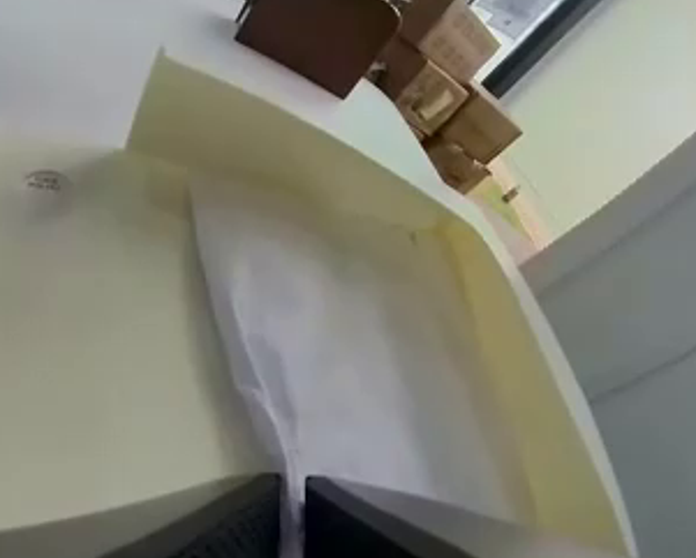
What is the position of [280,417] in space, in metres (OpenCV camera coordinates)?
(-0.023, 0.050, 0.117)

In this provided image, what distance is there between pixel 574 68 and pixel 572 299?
1076mm

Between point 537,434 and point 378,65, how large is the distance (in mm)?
993

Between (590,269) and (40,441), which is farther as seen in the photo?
(590,269)

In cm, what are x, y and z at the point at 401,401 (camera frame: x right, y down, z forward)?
(2.5, 5.5, 15.2)

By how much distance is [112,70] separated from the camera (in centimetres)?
17.2

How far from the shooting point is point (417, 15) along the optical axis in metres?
0.818

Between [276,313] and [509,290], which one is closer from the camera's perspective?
[276,313]

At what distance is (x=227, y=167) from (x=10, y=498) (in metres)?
0.150

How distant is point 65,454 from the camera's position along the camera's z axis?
0.208 feet

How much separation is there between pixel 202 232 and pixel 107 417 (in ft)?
0.275

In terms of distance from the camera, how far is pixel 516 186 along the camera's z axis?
1.347 meters

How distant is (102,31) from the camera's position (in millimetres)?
193

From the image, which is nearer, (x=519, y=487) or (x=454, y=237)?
(x=519, y=487)

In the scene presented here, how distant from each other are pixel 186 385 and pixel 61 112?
0.149 meters

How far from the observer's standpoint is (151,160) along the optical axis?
14.2 cm

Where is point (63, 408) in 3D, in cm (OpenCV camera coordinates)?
(-7.5, 3.4, 6.9)

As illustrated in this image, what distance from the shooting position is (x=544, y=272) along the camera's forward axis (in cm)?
84.9

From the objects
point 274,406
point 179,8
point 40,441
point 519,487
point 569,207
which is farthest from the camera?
point 569,207

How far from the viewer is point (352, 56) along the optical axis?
38.5 cm

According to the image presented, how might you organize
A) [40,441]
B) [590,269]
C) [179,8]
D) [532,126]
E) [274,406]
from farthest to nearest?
1. [532,126]
2. [590,269]
3. [179,8]
4. [274,406]
5. [40,441]

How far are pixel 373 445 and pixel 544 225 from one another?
1.317 meters

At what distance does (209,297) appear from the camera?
0.126 meters
